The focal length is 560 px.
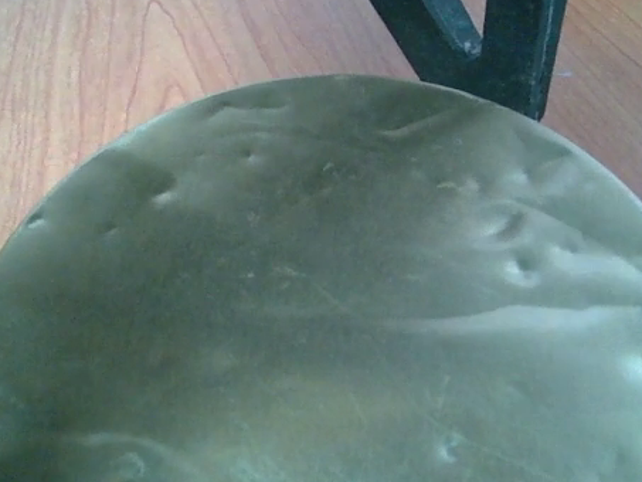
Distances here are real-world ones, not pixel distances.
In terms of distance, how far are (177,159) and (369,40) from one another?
158 mm

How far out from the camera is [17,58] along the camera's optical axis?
20.9cm

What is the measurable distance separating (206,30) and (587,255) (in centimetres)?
19.4

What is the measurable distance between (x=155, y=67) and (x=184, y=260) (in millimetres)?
161

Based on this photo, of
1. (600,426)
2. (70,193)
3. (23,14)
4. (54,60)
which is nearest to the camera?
(600,426)

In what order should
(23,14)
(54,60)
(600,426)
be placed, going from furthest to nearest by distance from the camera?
(23,14), (54,60), (600,426)

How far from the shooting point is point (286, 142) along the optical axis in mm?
77

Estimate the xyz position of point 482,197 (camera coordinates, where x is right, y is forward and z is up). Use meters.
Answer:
(0.020, 0.069, 0.005)

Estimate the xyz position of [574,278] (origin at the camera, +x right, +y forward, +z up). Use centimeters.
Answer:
(2.8, 6.1, -0.4)

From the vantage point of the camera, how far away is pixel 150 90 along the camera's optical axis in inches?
7.69

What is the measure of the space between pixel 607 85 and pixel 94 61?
0.19 m

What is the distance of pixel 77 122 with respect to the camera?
18.4 cm

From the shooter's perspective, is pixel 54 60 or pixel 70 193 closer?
pixel 70 193

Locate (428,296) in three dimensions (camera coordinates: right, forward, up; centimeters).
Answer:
(1.2, 6.0, -0.6)

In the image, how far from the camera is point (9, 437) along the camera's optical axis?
0.05 meters

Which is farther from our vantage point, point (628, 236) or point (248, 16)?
point (248, 16)

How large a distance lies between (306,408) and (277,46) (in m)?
0.18

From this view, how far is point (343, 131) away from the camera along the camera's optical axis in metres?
0.08

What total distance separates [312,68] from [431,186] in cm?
14.3

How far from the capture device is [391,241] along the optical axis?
65 mm

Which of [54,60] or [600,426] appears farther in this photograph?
[54,60]

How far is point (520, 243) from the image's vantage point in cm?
6.4

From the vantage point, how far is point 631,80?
19.4 cm
